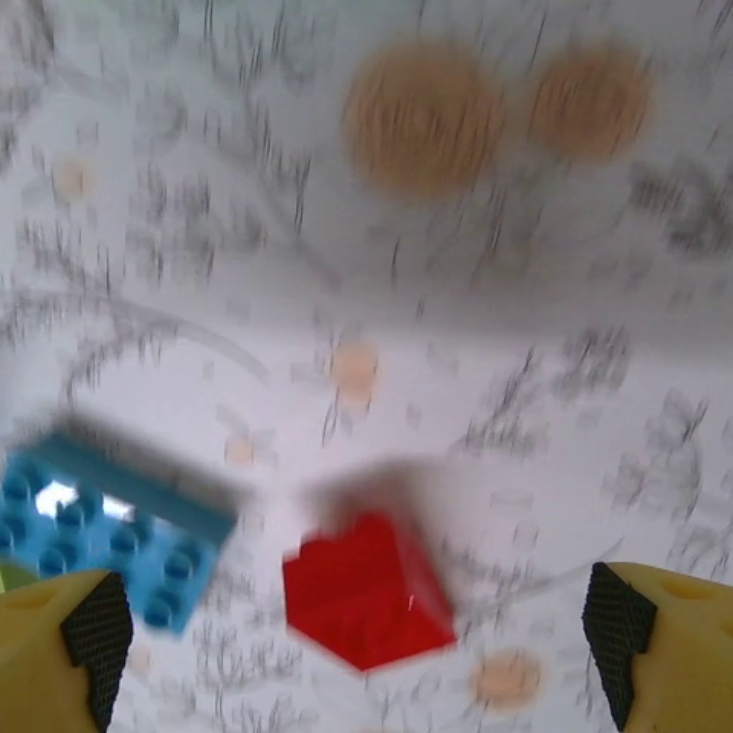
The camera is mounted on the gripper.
How far away from the viewer does the red lego sit (cm)? Answer: 14.7 cm
how much to move the arm left or right and up or down so it lines up with the red lego
Answer in cm. Answer: 0.3 cm right / 4.2 cm down
